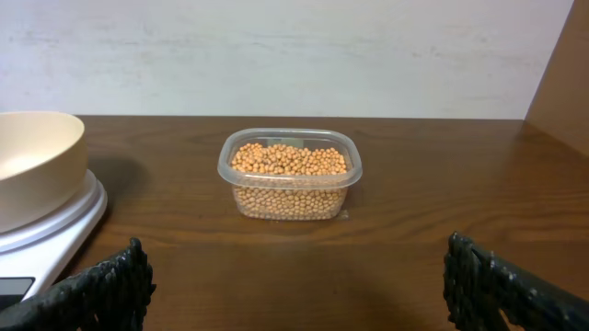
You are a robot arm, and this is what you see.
**For the bowl seen at (51, 165), what's the left/right correction for the gripper? Roughly is fine.**
Left 213 mm.

**In gripper-forward terms, how far away is the scale seen at (40, 246) from the tips? Roughly is fine.**
148 mm.

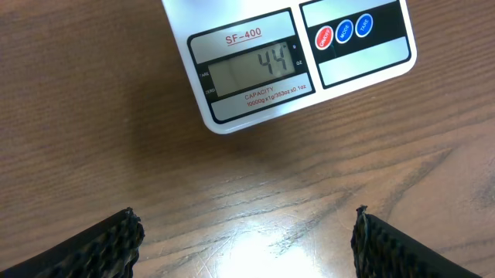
**For the scale seen at (281, 54), what's the left/right correction for the gripper? Roughly is fine.**
Right 20 mm.

**In gripper-forward terms, how far away is the display seen at (265, 64) from the tips? Roughly is fine.**
88 mm.

